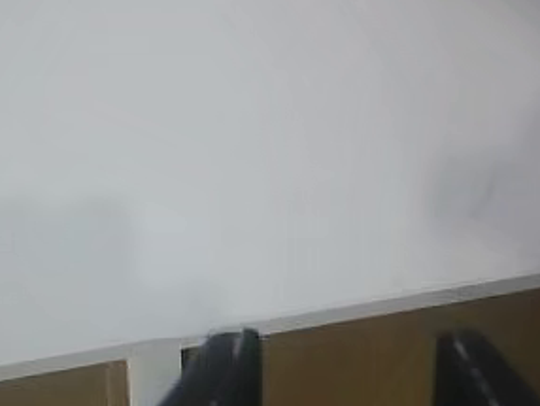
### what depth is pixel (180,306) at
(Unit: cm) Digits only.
33.9

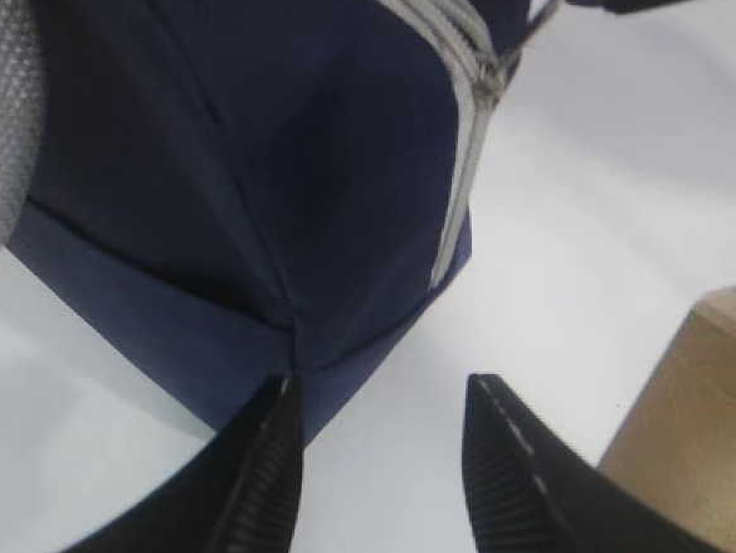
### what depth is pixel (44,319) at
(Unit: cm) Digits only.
28.9

